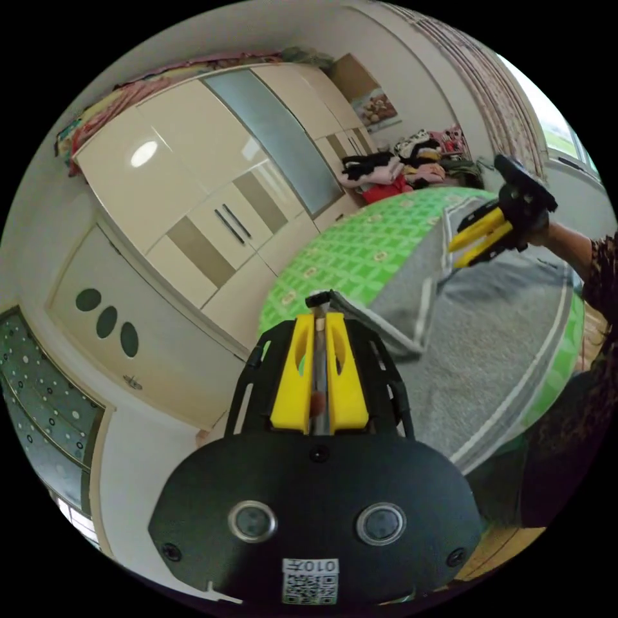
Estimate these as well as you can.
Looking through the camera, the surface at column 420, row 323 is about 32 centimetres away.
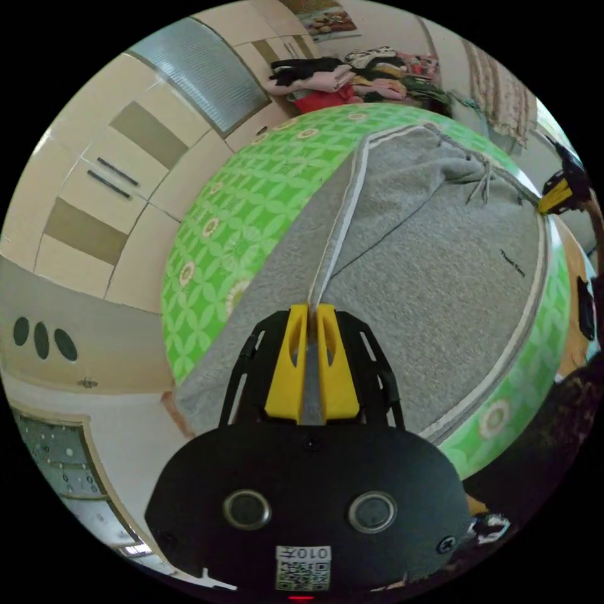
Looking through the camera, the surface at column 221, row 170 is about 52 centimetres away.
